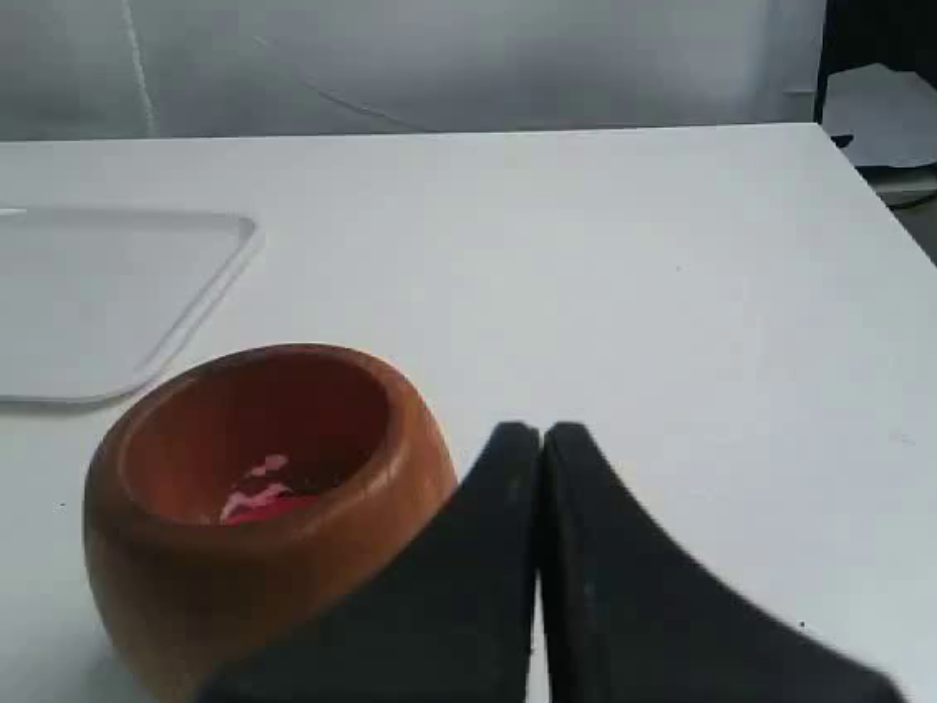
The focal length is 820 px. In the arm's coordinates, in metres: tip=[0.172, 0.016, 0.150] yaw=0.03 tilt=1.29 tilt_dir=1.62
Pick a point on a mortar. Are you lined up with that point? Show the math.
Mortar: at (267, 518)
Where the gripper would land if it went straight down: below the picture
Error right in the picture ≈ -0.072 m
Error up in the picture ≈ 0.064 m
Picture right, in the arm's axes = (cos(yaw), sin(yaw)) = (cos(0.03), sin(0.03)) = (1.000, 0.030)
Picture up, in the arm's axes = (-sin(yaw), cos(yaw)) = (-0.030, 1.000)
Move = error right × picture right + error up × picture up = -0.072 × (1.000, 0.030) + 0.064 × (-0.030, 1.000) = (-0.074, 0.062) m
Goal = tip + move = (0.172, 0.016) + (-0.074, 0.062) = (0.098, 0.078) m
Distance to move = √((-0.074)² + 0.062²) = 0.097 m
Lined up (within 0.02 m)? 0.097 ≥ 0.02, so no
